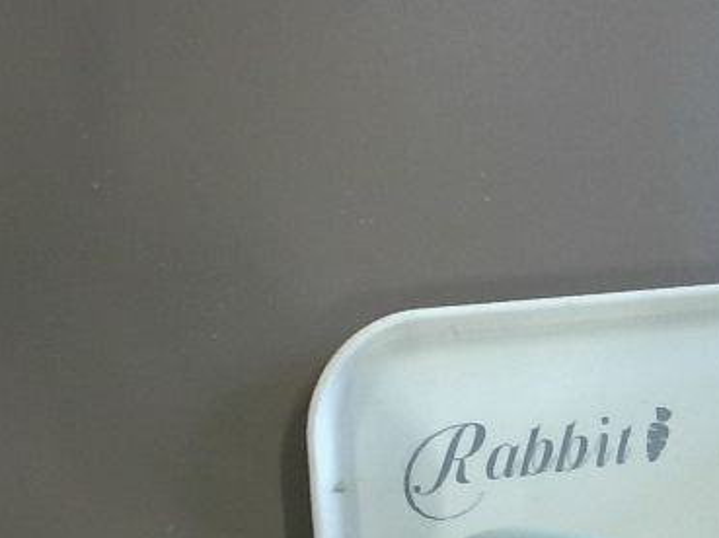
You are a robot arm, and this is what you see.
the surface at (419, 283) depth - 27.7 cm
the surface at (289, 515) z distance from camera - 26.3 cm
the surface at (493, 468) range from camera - 27.5 cm
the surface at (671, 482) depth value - 28.6 cm
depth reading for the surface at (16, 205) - 25.5 cm
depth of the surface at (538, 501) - 27.5 cm
